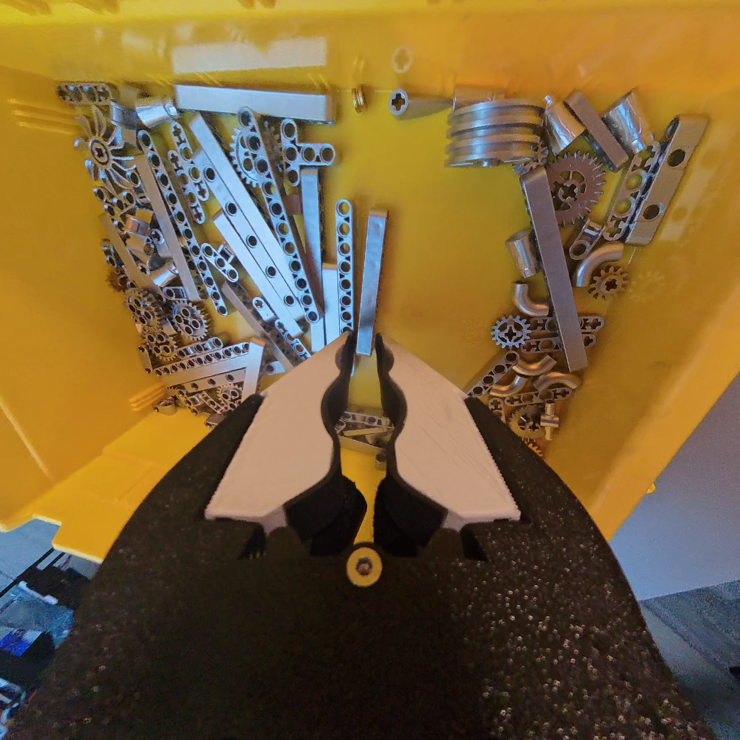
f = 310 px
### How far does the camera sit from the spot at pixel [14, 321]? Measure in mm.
The spot at pixel [14, 321] sits about 146 mm away.

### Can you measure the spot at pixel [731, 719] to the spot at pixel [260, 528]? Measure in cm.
Looks like 251.3 cm.

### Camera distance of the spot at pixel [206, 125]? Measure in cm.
Depth: 13.1 cm.

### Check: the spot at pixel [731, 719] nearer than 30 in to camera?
no

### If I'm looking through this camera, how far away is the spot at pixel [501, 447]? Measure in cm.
The spot at pixel [501, 447] sits about 8.0 cm away.

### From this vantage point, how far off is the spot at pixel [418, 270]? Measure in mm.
Looks like 145 mm.

